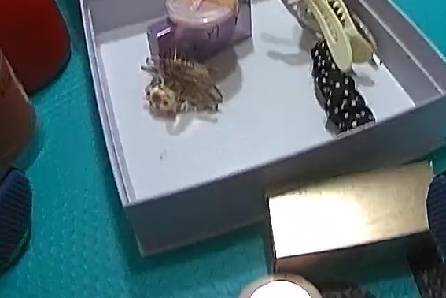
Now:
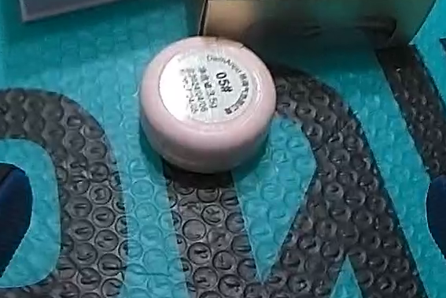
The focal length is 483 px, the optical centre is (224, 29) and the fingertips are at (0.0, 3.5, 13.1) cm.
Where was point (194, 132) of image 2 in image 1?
out of view
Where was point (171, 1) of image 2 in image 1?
[251, 235]
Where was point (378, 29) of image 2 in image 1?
[412, 244]
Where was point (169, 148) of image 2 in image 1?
out of view
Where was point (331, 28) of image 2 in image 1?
[372, 256]
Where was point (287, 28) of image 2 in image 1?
[339, 260]
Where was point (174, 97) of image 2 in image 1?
out of view
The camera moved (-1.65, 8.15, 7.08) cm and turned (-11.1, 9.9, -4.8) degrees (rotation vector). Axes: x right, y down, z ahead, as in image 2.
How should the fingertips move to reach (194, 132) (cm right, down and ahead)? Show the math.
Same point in image 1: out of view, so can't triangulate
Depth by eye: about 15.8 cm
Right of the camera = (x - centre x) * depth / focal length = (194 - 224) * 15.8 / 483 = -1.0 cm
Down from the camera = (y - centre y) * depth / focal length = (132 - 29) * 15.8 / 483 = 3.4 cm
From the fingertips = (right, down, depth) - fingertips = (-1.0, 3.4, 15.8) - (0.0, 3.5, 13.1) = (-1.0, -0.1, 2.7) cm
Would the fingertips close on that exact spot? no
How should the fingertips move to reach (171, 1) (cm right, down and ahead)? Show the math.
Same point in image 1: (251, 235)
Lens distortion: too large to triangulate
Depth by eye: about 22.1 cm
Right of the camera = (x - centre x) * depth / focal length = (171 - 224) * 22.1 / 483 = -2.4 cm
Down from the camera = (y - centre y) * depth / focal length = (1 - 29) * 22.1 / 483 = -1.3 cm
From the fingertips = (right, down, depth) - fingertips = (-2.4, -1.3, 22.1) - (0.0, 3.5, 13.1) = (-2.4, -4.8, 9.0) cm
Would the fingertips close on that exact spot? no
